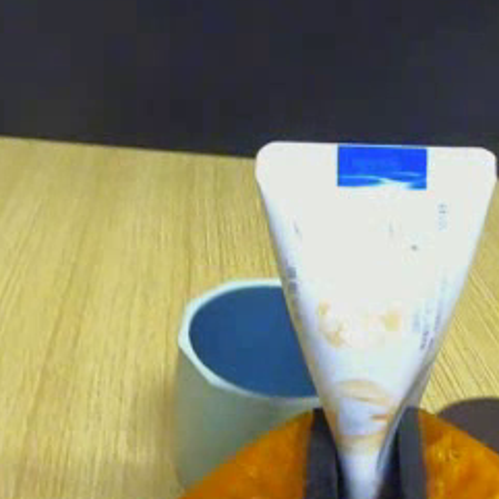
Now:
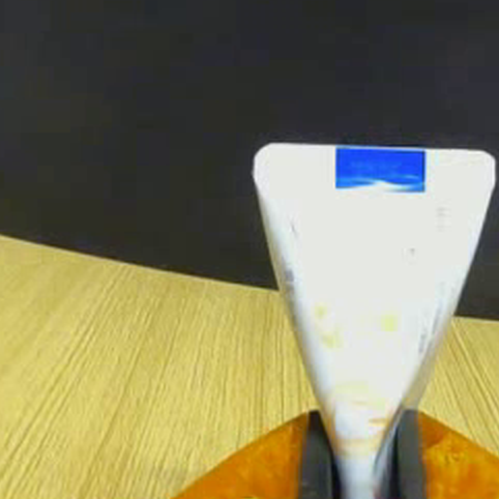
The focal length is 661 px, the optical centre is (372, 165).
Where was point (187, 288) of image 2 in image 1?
[121, 158]
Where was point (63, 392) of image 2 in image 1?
[34, 253]
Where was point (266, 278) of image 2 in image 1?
[187, 149]
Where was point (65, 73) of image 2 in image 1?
out of view
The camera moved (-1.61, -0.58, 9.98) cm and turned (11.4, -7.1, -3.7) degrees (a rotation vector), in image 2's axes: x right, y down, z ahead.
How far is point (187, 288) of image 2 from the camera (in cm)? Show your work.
In image 1: (121, 158)
Lens distortion: too large to triangulate
Estimated depth ≈ 48.4 cm
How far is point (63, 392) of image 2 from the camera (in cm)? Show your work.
In image 1: (34, 253)
Lens distortion: too large to triangulate
Estimated depth ≈ 33.3 cm
